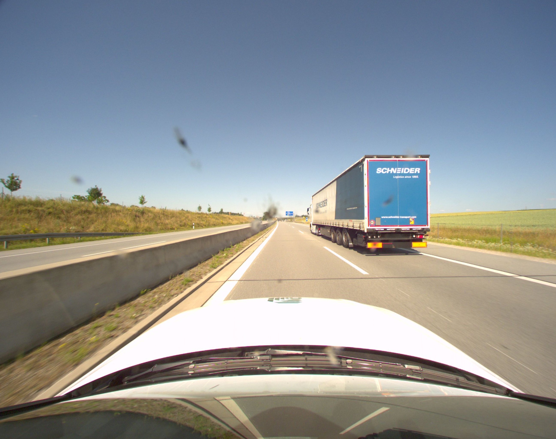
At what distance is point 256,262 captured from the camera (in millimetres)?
7575

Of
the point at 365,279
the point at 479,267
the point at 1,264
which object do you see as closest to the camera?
the point at 365,279

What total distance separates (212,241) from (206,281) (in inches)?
149

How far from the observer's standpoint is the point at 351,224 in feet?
31.8

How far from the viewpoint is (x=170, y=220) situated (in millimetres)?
38306

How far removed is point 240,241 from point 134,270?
9.45 m

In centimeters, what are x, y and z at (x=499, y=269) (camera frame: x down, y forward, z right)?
(144, 588, 614)

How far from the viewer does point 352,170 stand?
9.56m

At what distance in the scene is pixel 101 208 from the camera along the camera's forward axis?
25.7 metres

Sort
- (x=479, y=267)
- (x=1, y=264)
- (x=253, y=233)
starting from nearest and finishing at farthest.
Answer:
1. (x=479, y=267)
2. (x=1, y=264)
3. (x=253, y=233)

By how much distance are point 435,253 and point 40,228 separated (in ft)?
88.5

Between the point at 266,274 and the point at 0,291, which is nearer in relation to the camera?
the point at 0,291

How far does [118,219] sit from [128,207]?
6.56m

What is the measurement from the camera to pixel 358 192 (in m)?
8.86

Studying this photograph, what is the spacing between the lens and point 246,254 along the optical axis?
9678 millimetres

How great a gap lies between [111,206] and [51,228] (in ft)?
37.0

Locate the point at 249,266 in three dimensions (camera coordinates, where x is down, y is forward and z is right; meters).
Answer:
(1.59, 6.89, -1.07)

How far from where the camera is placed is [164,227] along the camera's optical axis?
1284 inches

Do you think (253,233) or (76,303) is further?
(253,233)

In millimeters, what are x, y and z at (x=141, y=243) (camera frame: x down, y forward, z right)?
(1610, 13661, -9230)

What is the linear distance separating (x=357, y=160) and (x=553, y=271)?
6465 mm

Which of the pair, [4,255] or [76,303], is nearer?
[76,303]

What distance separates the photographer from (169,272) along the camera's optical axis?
5.28 m
